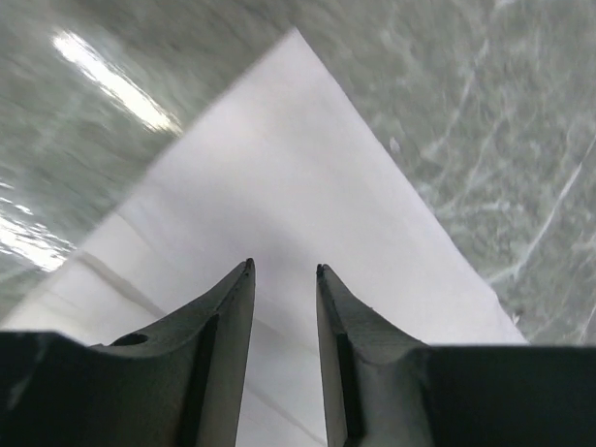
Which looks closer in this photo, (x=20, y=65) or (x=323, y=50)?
(x=20, y=65)

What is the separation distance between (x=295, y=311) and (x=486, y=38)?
0.675ft

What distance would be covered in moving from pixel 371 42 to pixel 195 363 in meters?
0.19

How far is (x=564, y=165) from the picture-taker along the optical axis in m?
0.28

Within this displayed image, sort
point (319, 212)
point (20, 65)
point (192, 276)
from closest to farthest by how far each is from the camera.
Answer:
point (20, 65)
point (192, 276)
point (319, 212)

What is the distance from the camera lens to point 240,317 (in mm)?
123

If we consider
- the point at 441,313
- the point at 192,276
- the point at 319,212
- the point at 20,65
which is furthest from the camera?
the point at 441,313

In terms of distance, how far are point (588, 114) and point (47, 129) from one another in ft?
1.15

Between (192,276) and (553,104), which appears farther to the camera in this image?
(553,104)

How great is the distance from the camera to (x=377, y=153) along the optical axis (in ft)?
0.72

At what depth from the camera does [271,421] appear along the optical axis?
22.4cm

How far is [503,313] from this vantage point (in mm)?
283

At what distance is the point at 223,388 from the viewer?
99 millimetres

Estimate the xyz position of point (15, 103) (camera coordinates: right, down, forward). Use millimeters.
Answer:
(-116, -49, 154)

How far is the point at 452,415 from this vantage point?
0.03 m

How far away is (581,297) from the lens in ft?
1.04

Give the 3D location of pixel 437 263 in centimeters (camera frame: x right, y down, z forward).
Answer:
(9.3, 2.6, 25.1)

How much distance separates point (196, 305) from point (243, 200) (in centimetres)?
10.3

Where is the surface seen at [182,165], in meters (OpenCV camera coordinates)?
(-0.055, -0.028, 0.182)

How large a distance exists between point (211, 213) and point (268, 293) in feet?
0.18

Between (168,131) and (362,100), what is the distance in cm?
10.6

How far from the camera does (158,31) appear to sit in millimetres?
169

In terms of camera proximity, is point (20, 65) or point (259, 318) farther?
point (259, 318)
